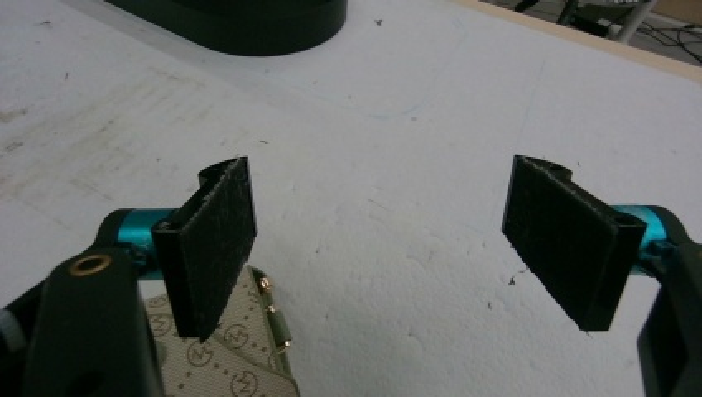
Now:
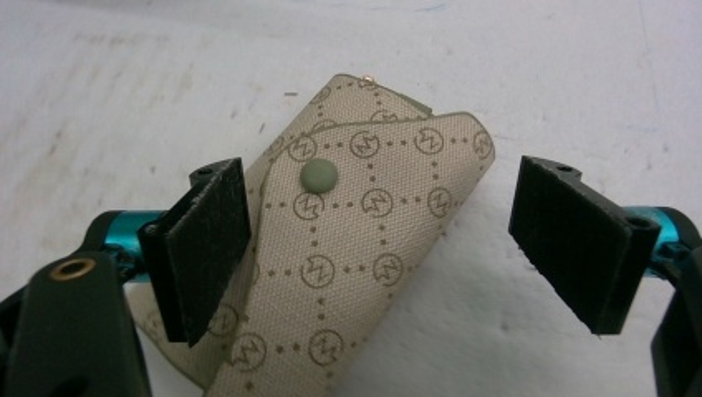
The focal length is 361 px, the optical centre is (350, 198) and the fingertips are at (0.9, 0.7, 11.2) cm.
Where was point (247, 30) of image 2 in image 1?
[256, 95]
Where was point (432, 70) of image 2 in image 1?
[359, 154]
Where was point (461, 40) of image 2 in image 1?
[387, 141]
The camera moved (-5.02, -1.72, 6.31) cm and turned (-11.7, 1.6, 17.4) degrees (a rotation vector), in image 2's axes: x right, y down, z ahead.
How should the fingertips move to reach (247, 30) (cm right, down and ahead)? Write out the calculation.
Same point in image 1: (256, 95)
Lens distortion: small
Without the rotation = (256, 95) rotated by (11.7, -1.6, -17.4) degrees = (197, 48)
Parallax in x = 197 − 247 = -50 px
Pixels from centre = 197 − 350 = -153 px
Depth = (focal length × move right − pixels from centre × move ahead) ÷ parallax = (361 × (-5.02) − (-153) × 6.31) ÷ (-50) = (-1812.22 − (-965.43)) ÷ (-50) = -846.79 ÷ (-50) = 16.9 cm
Right of the camera = (x − centre x) × depth ÷ focal length = (247 − 350) × 16.9 ÷ 361 = -4.8 cm
Down from the camera = (y − centre y) × depth ÷ focal length = (30 − 198) × 16.9 ÷ 361 = -7.9 cm
Offset = (right, down, depth) − fingertips = (-4.8, -7.9, 16.9) − (0.9, 0.7, 11.2) = (-5.7, -8.6, 5.7) cm
Is that point where the fingertips would close? no
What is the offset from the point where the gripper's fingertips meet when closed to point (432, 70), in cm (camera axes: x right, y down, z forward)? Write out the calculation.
Same point in image 1: (359, 154)
Lens distortion: small
Without the rotation = (359, 154) rotated by (11.7, -1.6, -17.4) degrees = (324, 78)
Parallax in x = 324 − 432 = -108 px
Pixels from centre = 324 − 350 = -26 px
Depth = (focal length × move right − pixels from centre × move ahead) ÷ parallax = (361 × (-5.02) − (-26) × 6.31) ÷ (-108) = (-1812.22 − (-164.06)) ÷ (-108) = -1648.16 ÷ (-108) = 15.3 cm
Right of the camera = (x − centre x) × depth ÷ focal length = (432 − 350) × 15.3 ÷ 361 = 3.5 cm
Down from the camera = (y − centre y) × depth ÷ focal length = (70 − 198) × 15.3 ÷ 361 = -5.4 cm
Offset = (right, down, depth) − fingertips = (3.5, -5.4, 15.3) − (0.9, 0.7, 11.2) = (2.6, -6.1, 4.1) cm
Is that point where the fingertips would close? no
